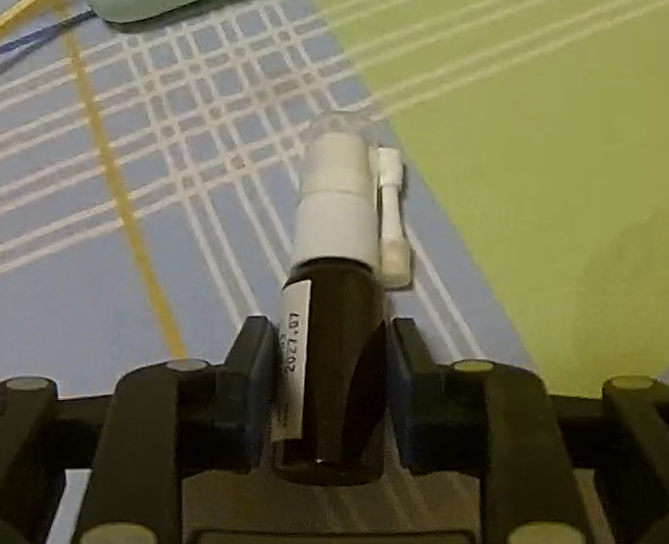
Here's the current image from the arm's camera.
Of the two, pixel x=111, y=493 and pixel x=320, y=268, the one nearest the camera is pixel x=111, y=493.
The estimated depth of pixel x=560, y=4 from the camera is 8.7 inches.
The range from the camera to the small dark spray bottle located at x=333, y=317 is 6.1 inches.
